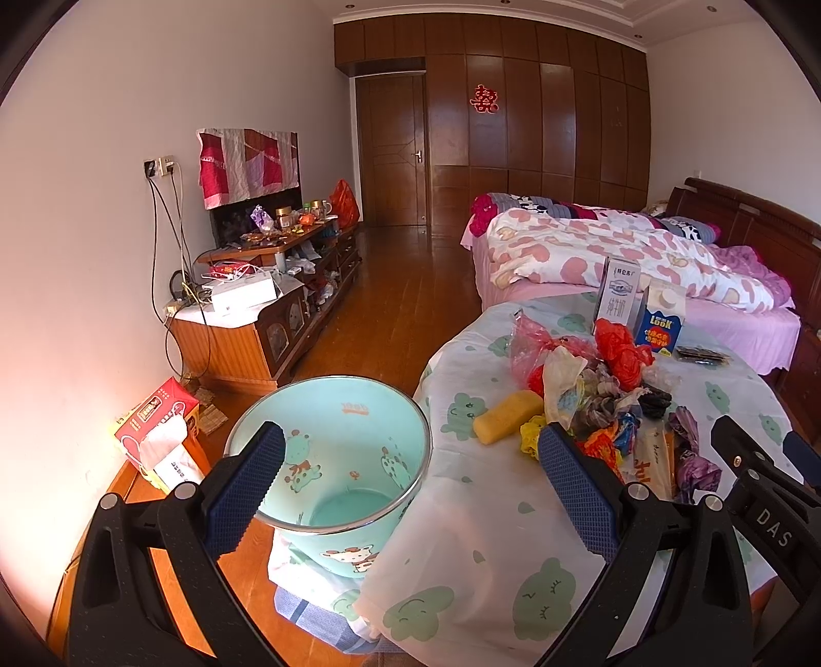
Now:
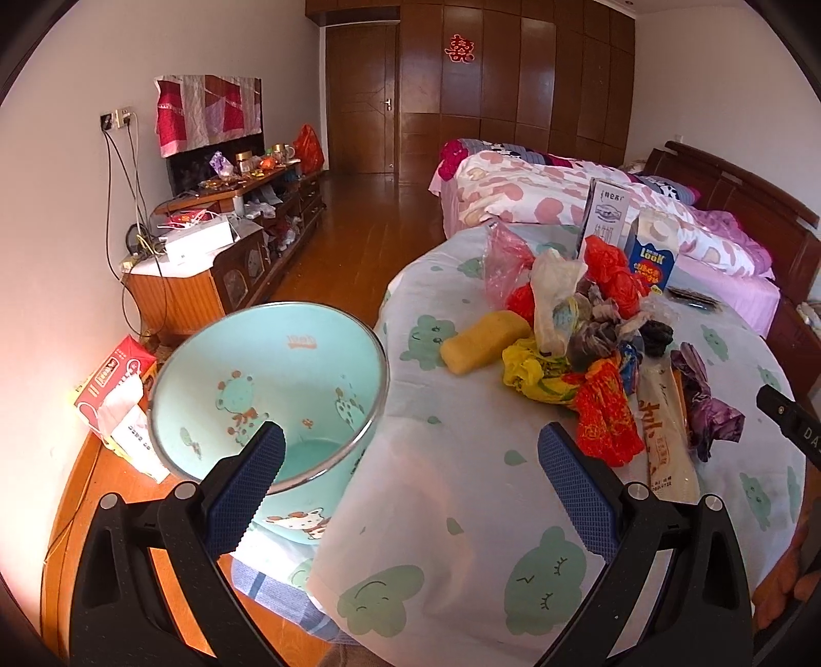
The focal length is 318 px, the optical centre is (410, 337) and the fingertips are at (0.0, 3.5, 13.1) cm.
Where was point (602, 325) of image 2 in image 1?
[604, 400]
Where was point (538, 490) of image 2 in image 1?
[542, 531]
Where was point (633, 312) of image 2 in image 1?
[634, 384]
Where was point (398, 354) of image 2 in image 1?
[439, 427]
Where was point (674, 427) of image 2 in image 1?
[660, 482]
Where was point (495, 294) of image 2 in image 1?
[519, 372]
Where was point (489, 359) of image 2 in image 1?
[511, 432]
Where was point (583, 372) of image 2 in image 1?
[584, 441]
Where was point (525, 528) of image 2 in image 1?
[530, 558]
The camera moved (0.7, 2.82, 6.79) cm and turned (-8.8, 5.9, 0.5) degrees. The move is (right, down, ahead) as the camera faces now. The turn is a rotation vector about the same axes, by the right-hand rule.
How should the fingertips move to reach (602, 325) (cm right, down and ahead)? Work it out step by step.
Match in image 1: (604, 400)
Lens distortion: too large to triangulate
Depth by eye ≈ 22.7 cm
Right of the camera ≈ 15.8 cm
Down from the camera ≈ -1.0 cm
Offset = (right, down, depth) - fingertips = (15.8, -1.0, 22.7) - (0.0, 3.5, 13.1) = (15.8, -4.5, 9.6) cm
If I closed now, would that point be between the fingertips? no
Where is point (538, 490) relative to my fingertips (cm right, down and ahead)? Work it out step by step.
Match in image 1: (542, 531)
Lens distortion: too large to triangulate
Depth by eye ≈ 16.1 cm
Right of the camera ≈ 7.5 cm
Down from the camera ≈ 9.1 cm
Offset = (right, down, depth) - fingertips = (7.5, 9.1, 16.1) - (0.0, 3.5, 13.1) = (7.5, 5.6, 3.0) cm
If I closed now, would that point be between the fingertips? no
